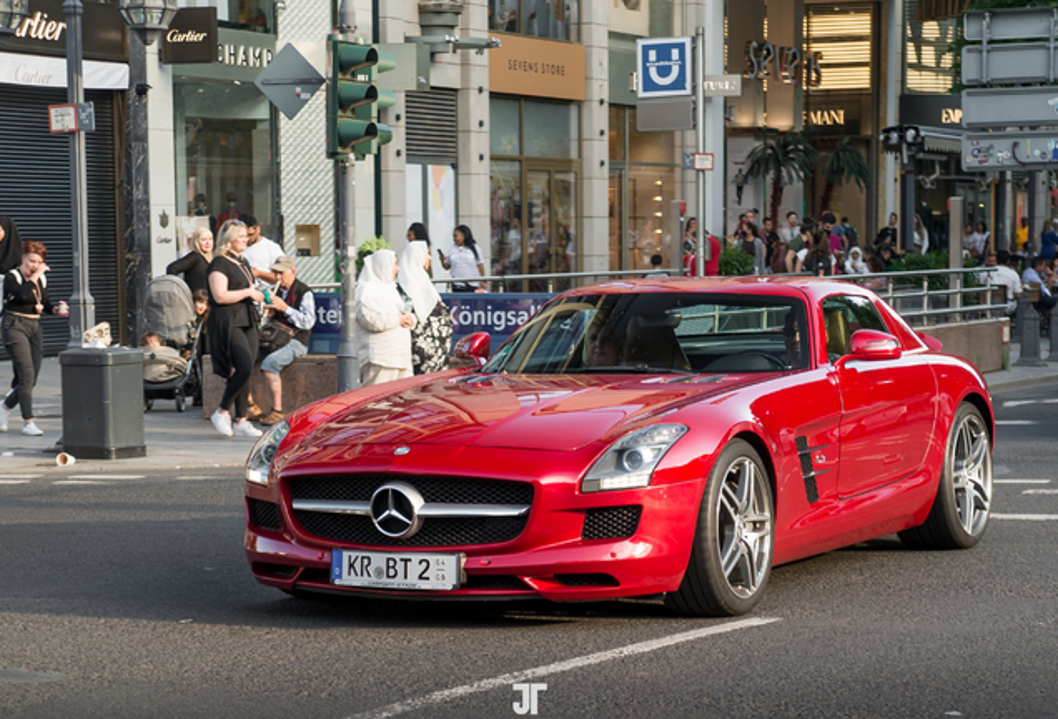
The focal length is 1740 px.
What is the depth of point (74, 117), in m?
14.55
